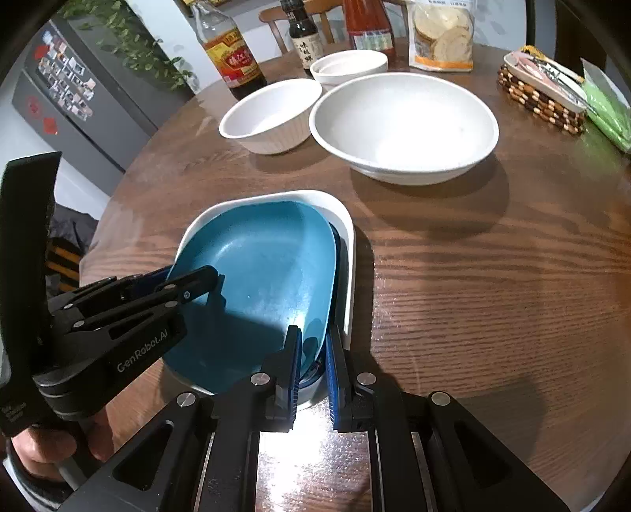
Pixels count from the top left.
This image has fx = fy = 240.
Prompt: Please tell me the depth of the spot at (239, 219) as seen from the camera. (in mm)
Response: The z-distance from the camera to the spot at (239, 219) is 179 mm.

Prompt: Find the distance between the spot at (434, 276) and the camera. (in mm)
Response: The spot at (434, 276) sits 146 mm from the camera.

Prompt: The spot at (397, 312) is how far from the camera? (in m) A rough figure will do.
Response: The z-distance from the camera to the spot at (397, 312) is 0.14 m.

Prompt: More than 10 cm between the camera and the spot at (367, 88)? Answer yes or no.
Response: yes

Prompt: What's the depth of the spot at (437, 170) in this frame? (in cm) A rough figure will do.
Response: In camera coordinates, the spot at (437, 170) has a depth of 11 cm.

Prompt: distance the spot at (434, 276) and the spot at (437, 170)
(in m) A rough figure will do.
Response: From the spot at (434, 276) to the spot at (437, 170) it is 0.07 m.

